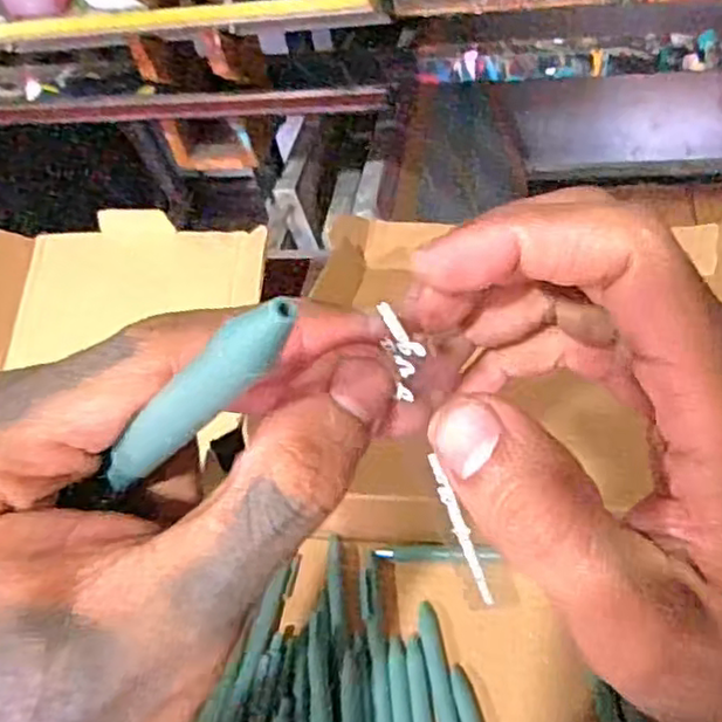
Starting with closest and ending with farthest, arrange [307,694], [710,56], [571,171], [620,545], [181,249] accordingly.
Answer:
[620,545]
[307,694]
[181,249]
[710,56]
[571,171]

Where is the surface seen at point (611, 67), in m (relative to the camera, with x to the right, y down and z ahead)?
(0.248, -0.290, 0.701)

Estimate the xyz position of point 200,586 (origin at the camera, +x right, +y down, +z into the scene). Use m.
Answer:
(-0.028, 0.042, 0.155)

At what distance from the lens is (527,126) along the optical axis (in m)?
1.42

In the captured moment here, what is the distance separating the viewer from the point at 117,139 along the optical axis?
0.85m

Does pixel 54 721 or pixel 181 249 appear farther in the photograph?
pixel 181 249

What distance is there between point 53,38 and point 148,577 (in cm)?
63.8

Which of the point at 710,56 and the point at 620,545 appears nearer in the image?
the point at 620,545

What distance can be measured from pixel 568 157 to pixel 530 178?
0.09 metres

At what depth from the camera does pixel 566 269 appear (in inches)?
6.13

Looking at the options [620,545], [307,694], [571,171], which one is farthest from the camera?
[571,171]

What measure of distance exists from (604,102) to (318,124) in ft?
2.48

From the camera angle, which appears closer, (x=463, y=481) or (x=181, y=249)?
(x=463, y=481)

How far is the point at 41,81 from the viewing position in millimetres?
824

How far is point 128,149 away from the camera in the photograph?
85.0 cm

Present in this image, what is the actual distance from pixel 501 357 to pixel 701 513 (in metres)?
0.09

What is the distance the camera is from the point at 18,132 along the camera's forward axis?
0.86m

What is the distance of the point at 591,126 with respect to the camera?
54.64 inches

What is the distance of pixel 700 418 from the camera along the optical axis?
146 millimetres

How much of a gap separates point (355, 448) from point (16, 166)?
84.2 centimetres

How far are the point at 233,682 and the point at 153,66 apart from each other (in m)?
0.51

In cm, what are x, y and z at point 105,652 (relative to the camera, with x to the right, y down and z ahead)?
(-4.5, 5.3, 15.7)

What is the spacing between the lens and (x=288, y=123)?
0.84 metres
